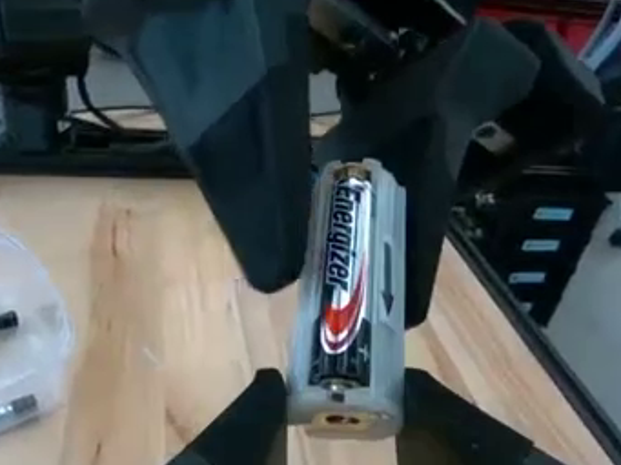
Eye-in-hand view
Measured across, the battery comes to 20 mm.
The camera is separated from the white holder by 97 mm.
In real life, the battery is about 55 mm long.
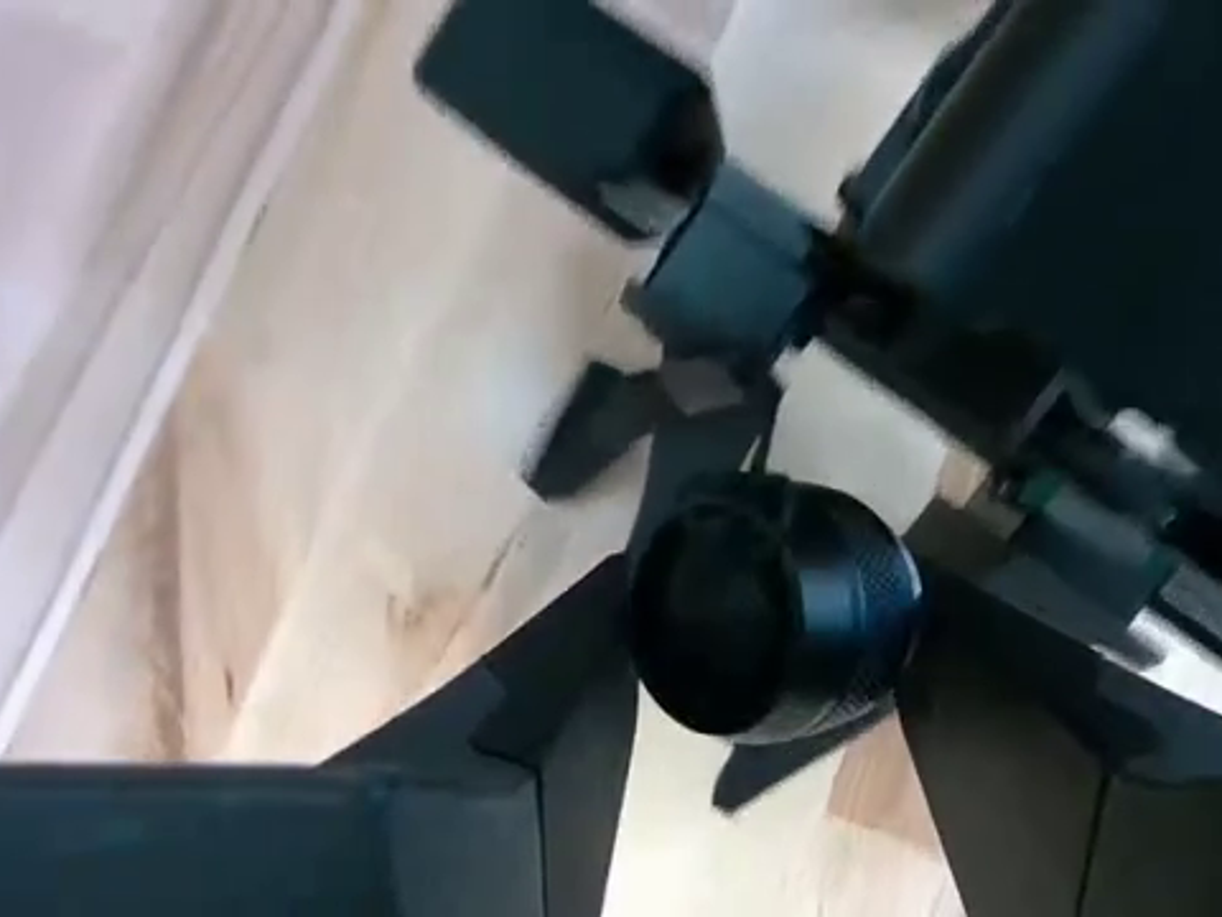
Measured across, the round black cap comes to 32 mm.
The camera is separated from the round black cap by 84 mm.
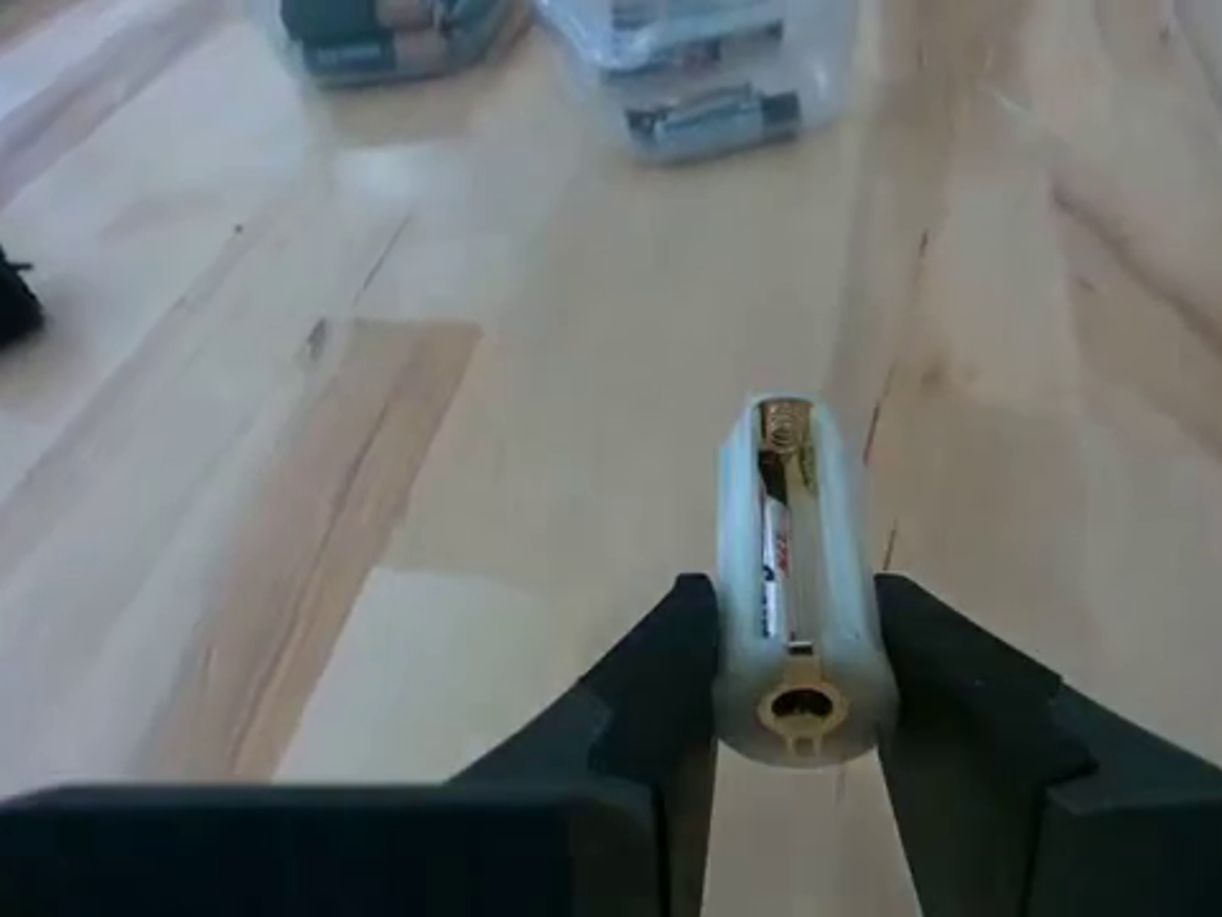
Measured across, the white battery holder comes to 19 mm.
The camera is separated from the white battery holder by 96 mm.
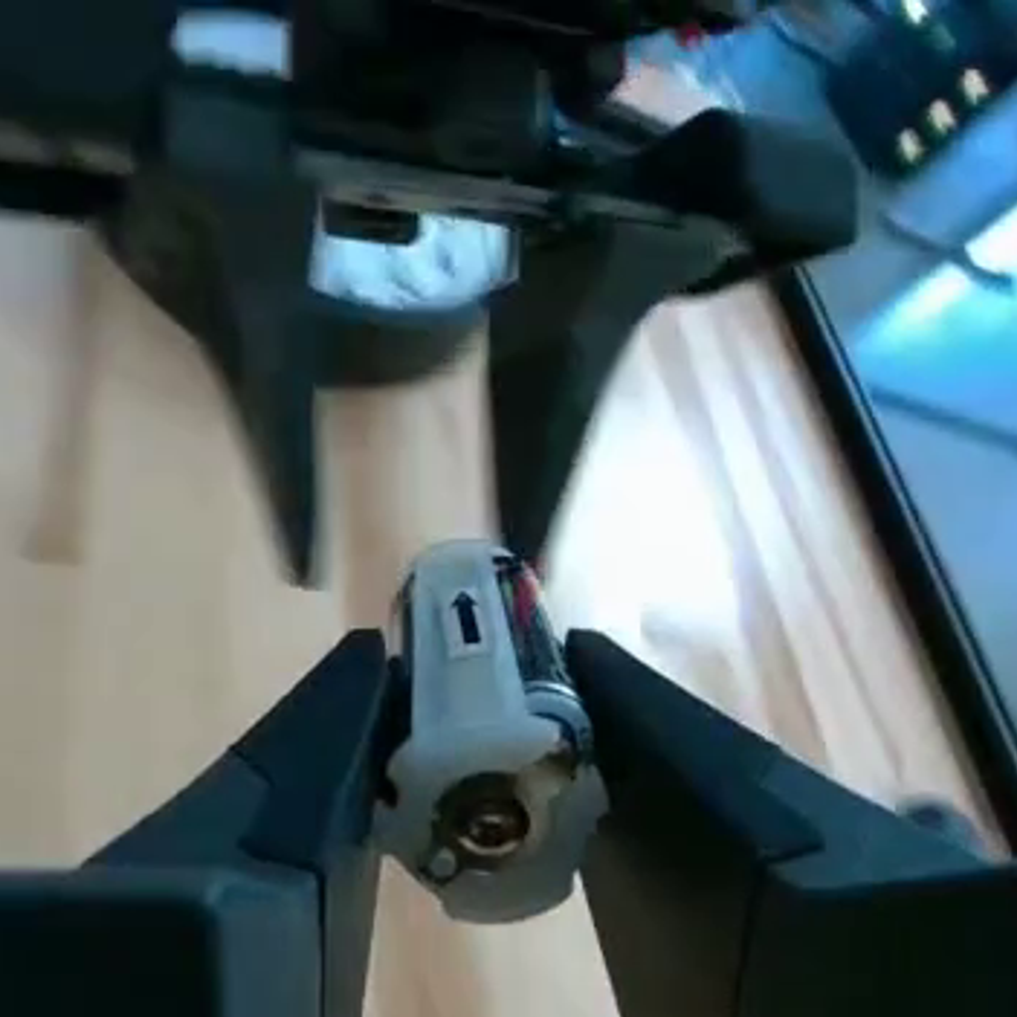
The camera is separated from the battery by 83 mm.
